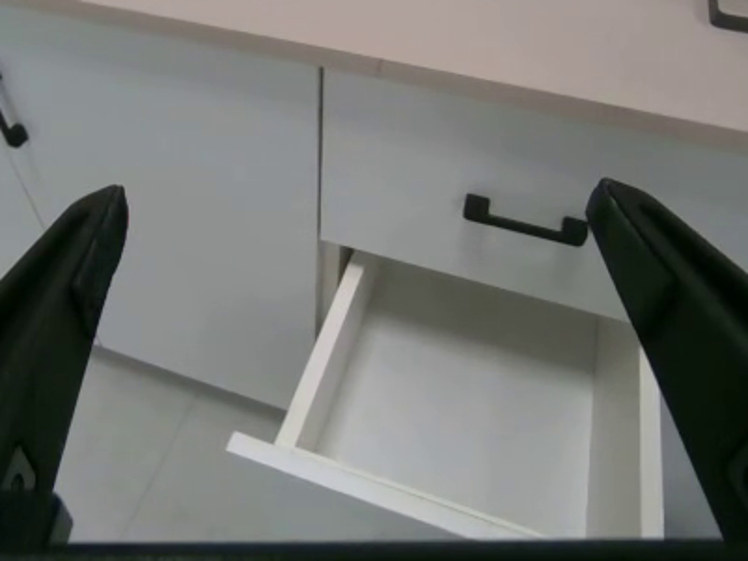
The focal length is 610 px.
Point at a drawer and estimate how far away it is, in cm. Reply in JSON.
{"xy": [472, 420], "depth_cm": 69.3}
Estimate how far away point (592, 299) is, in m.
0.569
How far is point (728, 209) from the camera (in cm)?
46.0
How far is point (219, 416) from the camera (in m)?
1.012
